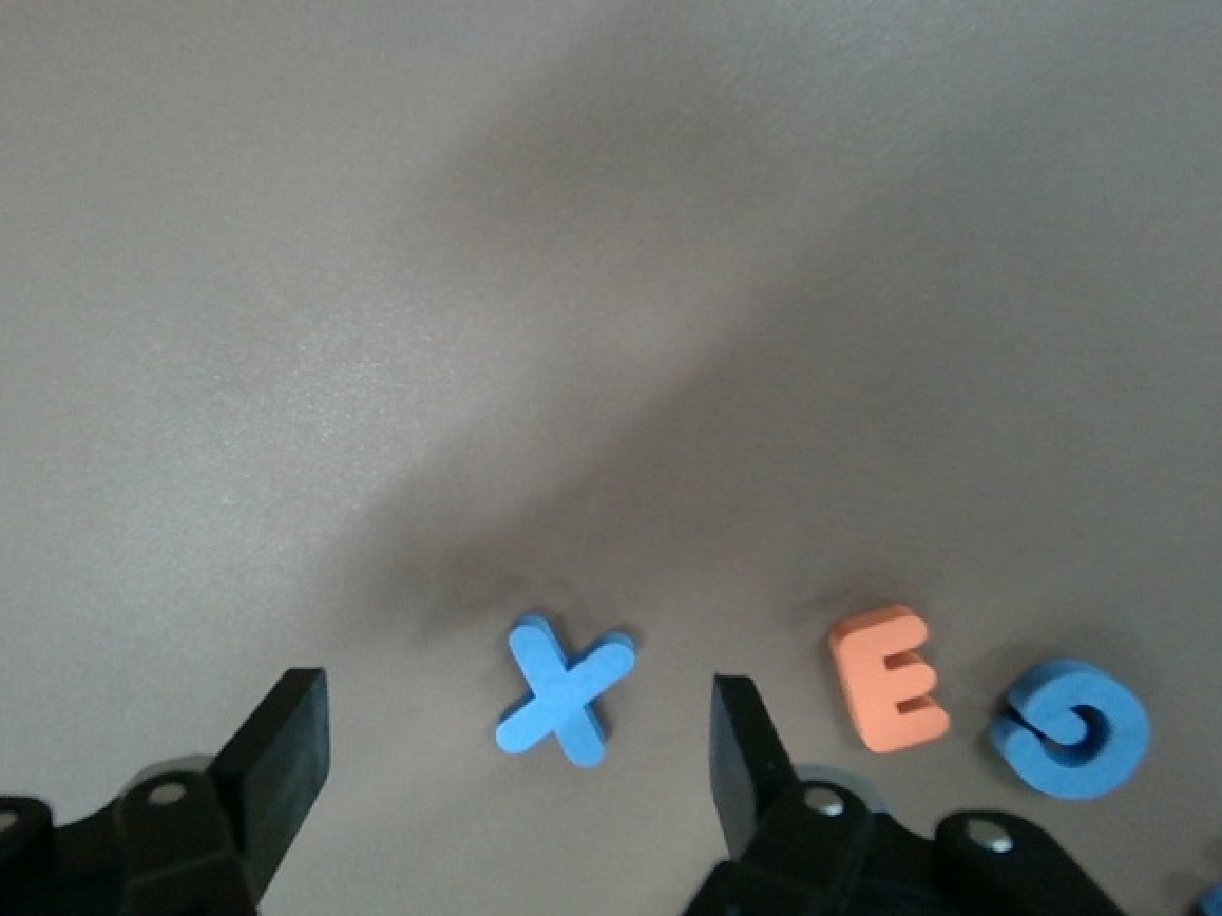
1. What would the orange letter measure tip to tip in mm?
Lengthwise, the orange letter comes in at around 33 millimeters.
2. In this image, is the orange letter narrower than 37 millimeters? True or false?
True.
